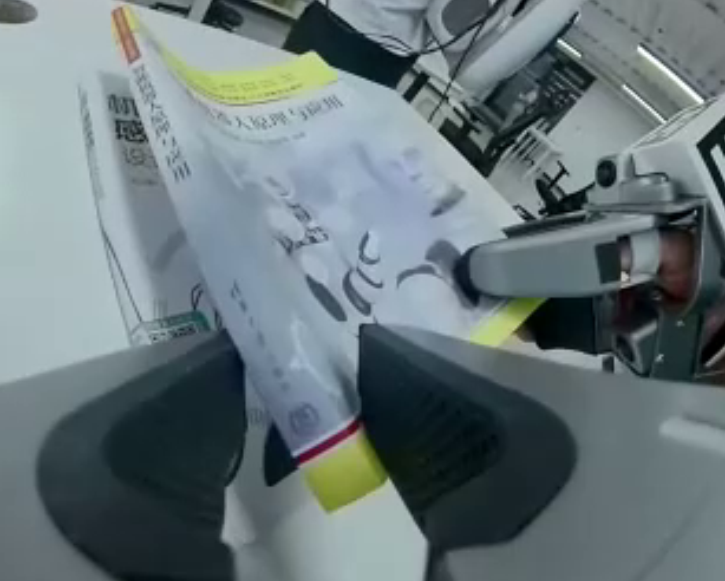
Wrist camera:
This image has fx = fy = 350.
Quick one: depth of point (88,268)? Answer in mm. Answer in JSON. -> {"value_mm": 118}
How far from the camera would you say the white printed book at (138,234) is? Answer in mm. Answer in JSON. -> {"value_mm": 141}
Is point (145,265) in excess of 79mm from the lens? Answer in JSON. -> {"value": true}
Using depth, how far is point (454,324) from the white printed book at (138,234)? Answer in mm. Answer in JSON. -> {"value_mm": 155}
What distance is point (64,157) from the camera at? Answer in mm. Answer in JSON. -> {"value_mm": 128}
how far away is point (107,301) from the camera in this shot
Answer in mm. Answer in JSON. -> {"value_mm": 119}
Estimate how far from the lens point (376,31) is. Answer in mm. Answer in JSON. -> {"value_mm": 693}
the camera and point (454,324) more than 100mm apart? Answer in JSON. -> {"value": true}
